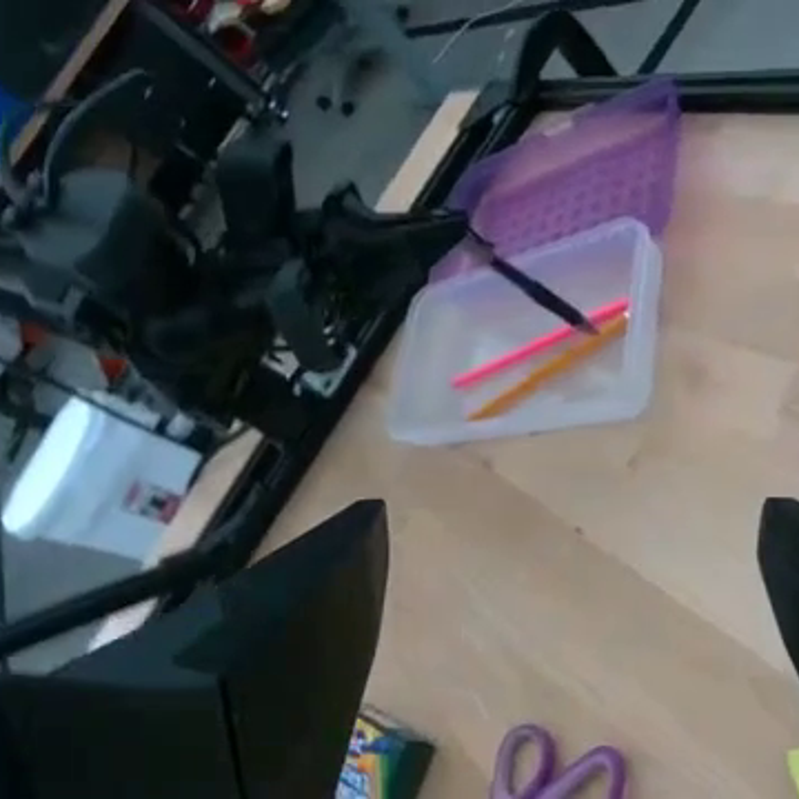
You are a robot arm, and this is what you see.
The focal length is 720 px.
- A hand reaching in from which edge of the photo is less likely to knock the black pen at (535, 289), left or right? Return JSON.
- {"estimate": "left"}
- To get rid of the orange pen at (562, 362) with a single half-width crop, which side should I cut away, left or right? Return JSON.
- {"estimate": "right"}
